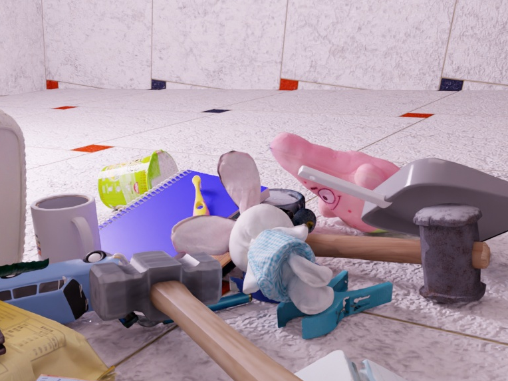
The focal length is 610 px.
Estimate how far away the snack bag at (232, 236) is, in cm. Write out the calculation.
Opposite edges: (174, 247), (293, 224)
True span ≈ 14.2 cm
Apparent span = √((293 − 174)² + (247 − 224)²) = 121 px
Depth = focal length × true span ÷ apparent span = 610 × 14.2 ÷ 121 = 71.6 cm
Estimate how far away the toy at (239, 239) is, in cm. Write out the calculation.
Opposite edges: (188, 217), (326, 309)
True span ≈ 16.8 cm
Apparent span = √((326 − 188)² + (309 − 217)²) = 166 px
Depth = focal length × true span ÷ apparent span = 610 × 16.8 ÷ 166 = 61.7 cm
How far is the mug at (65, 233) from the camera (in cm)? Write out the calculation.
Opposite edges: (33, 228), (98, 228)
True span ≈ 7.7 cm
Apparent span = 98 − 33 = 65 px
Depth = focal length × true span ÷ apparent span = 610 × 7.7 ÷ 65 = 72.3 cm
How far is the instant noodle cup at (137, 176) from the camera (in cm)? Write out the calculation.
Opposite edges: (99, 197), (169, 154)
True span ≈ 13.1 cm
Apparent span = √((169 − 99)² + (197 − 154)²) = 82 px
Depth = focal length × true span ÷ apparent span = 610 × 13.1 ÷ 82 = 97.5 cm
